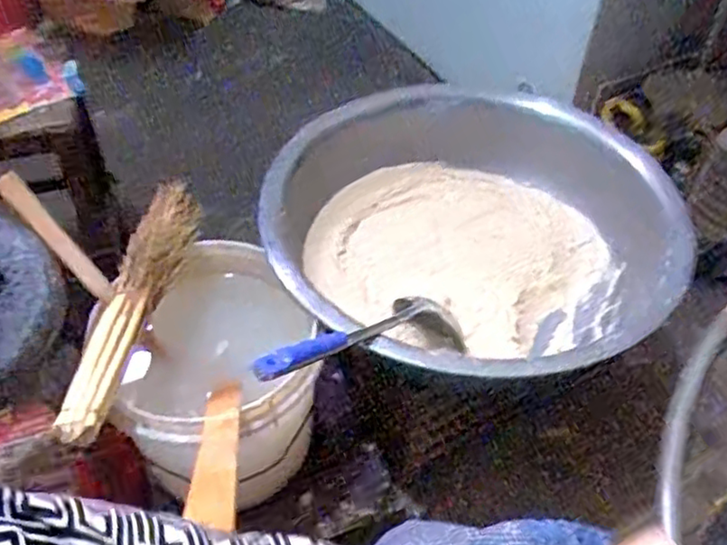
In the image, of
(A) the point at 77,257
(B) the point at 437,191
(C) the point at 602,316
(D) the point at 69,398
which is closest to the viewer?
(D) the point at 69,398

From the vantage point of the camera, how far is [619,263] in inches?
36.81

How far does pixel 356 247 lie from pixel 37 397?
1.511 ft

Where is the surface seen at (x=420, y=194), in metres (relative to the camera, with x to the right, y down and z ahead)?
(0.088, -0.120, 1.039)

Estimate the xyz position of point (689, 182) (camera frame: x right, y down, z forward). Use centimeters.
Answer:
(64.6, -17.8, 133.5)

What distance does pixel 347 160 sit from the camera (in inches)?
42.19

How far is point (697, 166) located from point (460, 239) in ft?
2.09

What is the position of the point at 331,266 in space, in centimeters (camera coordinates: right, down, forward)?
(-4.4, -0.8, 93.3)

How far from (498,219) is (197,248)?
18.04 inches

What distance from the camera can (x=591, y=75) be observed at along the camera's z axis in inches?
52.95

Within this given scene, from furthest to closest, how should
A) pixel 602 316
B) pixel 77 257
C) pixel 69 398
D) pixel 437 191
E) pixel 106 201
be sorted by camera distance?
1. pixel 106 201
2. pixel 437 191
3. pixel 602 316
4. pixel 77 257
5. pixel 69 398

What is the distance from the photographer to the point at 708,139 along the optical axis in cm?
131.5

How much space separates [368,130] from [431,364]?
1.557ft

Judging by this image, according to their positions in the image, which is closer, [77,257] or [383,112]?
[77,257]

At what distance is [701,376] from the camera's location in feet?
1.81

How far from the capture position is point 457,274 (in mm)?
938

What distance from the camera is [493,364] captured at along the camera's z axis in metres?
0.70

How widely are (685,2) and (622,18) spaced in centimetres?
11.2

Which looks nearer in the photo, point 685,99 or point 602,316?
point 602,316

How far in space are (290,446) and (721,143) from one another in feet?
3.40

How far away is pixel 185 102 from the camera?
3.683 feet

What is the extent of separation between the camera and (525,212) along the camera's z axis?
1.03m

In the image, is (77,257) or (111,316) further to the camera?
(77,257)
